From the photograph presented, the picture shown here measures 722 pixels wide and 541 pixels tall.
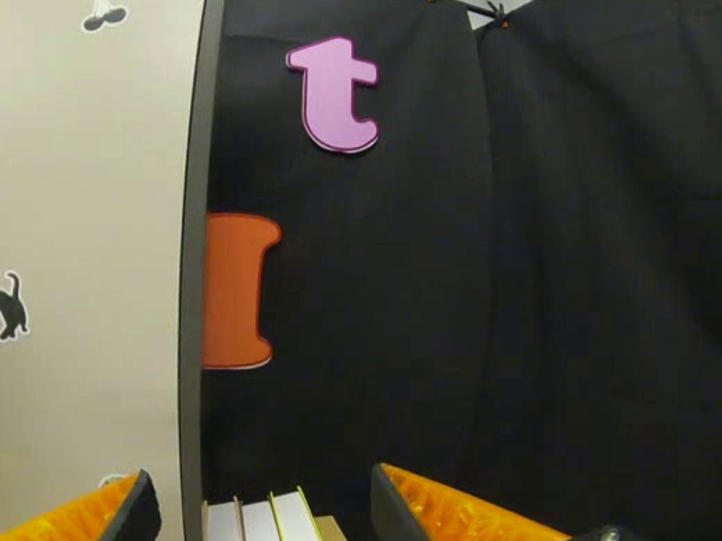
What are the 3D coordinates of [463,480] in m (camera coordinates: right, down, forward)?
(0.277, 0.569, 0.954)

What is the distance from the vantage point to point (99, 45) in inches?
9.99

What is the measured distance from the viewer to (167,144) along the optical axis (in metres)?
0.278

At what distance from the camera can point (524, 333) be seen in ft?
2.978

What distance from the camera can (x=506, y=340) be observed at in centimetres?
94.2

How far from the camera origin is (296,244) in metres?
0.881

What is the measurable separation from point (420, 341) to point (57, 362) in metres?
0.779

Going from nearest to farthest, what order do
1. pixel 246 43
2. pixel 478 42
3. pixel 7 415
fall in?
pixel 7 415 < pixel 246 43 < pixel 478 42

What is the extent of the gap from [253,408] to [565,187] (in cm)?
83.4

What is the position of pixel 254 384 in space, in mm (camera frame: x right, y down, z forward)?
(-210, 268, 860)

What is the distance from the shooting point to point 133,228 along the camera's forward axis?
274 millimetres

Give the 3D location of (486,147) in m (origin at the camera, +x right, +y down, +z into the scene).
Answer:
(0.314, -0.327, 1.004)

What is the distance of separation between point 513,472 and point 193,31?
1.026 metres

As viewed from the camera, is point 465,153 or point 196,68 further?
point 465,153

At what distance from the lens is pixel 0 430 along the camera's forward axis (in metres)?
0.241

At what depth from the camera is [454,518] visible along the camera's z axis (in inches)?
4.32

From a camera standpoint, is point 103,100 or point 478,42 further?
point 478,42

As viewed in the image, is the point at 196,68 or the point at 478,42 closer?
the point at 196,68

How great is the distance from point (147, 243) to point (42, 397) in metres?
0.160

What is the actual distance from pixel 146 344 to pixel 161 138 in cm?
17.0

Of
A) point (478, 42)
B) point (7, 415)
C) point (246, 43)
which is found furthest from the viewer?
point (478, 42)

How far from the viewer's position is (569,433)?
77.2 cm

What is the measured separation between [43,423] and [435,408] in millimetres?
846
